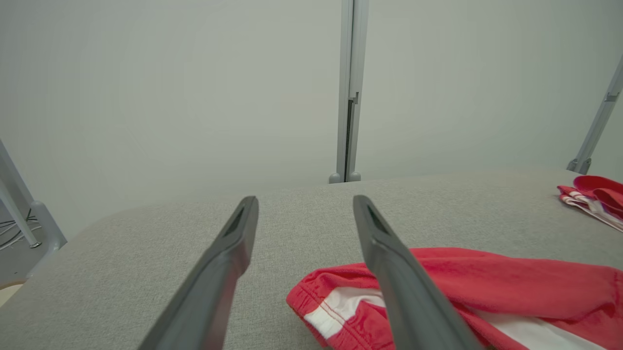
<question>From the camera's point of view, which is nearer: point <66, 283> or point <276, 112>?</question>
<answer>point <66, 283></answer>
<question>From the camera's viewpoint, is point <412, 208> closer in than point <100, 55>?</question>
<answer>Yes</answer>
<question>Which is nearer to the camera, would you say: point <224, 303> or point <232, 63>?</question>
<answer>point <224, 303></answer>
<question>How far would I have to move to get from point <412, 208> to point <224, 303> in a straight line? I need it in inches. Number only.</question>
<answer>14.6</answer>
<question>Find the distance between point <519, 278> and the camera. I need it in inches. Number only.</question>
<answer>8.1</answer>
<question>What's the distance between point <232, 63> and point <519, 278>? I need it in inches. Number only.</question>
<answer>28.5</answer>
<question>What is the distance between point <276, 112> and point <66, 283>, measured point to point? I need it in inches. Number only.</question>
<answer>23.3</answer>
